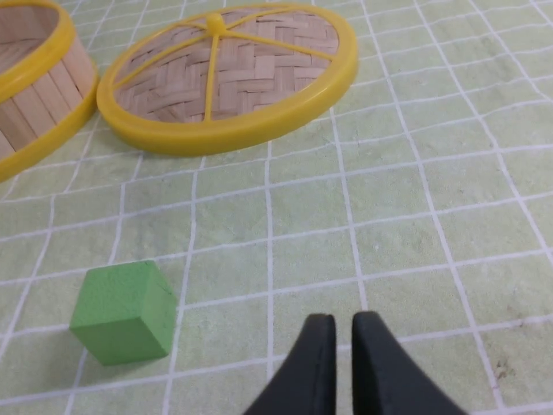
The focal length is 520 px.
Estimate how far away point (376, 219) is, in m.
0.311
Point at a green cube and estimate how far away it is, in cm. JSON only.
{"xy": [122, 320], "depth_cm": 24.1}
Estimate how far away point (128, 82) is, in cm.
44.4
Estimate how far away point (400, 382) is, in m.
0.085
